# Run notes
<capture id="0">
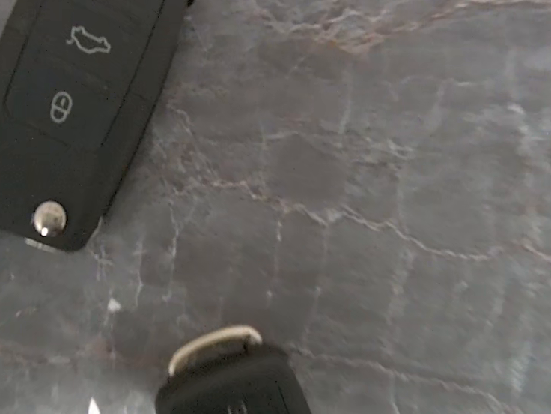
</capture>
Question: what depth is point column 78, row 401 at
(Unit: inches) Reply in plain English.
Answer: Maybe 4.4 in.

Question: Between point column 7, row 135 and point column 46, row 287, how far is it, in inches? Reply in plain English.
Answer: approx 1.4 in

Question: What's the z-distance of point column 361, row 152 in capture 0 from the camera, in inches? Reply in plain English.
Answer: Close to 5.0 in.

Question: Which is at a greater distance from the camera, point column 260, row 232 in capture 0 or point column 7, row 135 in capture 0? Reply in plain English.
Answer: It's point column 260, row 232 in capture 0.

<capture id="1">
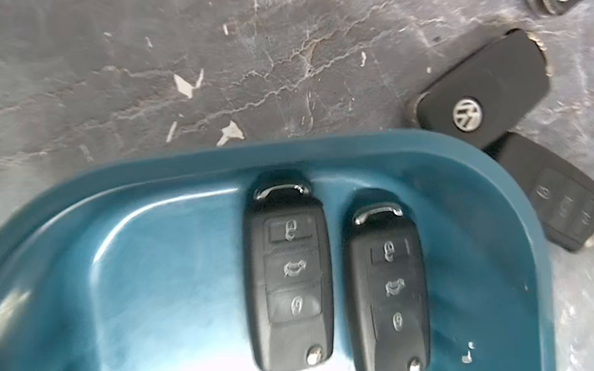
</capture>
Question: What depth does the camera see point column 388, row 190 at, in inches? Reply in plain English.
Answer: Approximately 6.8 in.

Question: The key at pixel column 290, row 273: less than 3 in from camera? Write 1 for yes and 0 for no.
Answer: 0

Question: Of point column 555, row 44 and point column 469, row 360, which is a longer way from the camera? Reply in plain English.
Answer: Looks like point column 555, row 44.

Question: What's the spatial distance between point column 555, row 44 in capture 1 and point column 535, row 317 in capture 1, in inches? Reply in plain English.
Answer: It comes to 5.1 in.

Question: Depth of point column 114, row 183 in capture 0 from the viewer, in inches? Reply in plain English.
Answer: Its depth is about 4.1 in.

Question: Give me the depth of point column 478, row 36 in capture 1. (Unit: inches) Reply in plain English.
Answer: That's 7.5 in.

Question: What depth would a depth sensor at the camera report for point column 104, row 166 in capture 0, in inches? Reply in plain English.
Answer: It's about 4.1 in away.

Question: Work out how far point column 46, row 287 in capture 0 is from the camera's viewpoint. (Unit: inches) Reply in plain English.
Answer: About 4.4 in.

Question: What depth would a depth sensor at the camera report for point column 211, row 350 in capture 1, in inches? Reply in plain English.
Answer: About 6.8 in from the camera.

